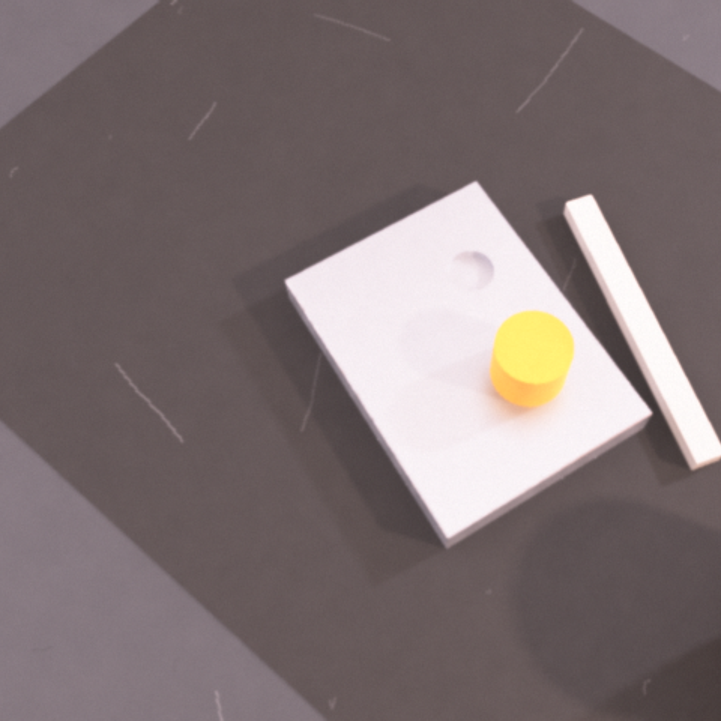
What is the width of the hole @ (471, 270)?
~0.015 m
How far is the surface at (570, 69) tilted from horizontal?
~0°
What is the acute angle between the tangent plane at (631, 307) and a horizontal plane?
~0°
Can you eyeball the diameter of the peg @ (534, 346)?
~0.023 m
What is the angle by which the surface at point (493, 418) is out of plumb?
~90°
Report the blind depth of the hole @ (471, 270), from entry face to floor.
~0.003 m
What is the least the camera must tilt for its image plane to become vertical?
~66°
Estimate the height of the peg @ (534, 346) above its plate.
~0.018 m
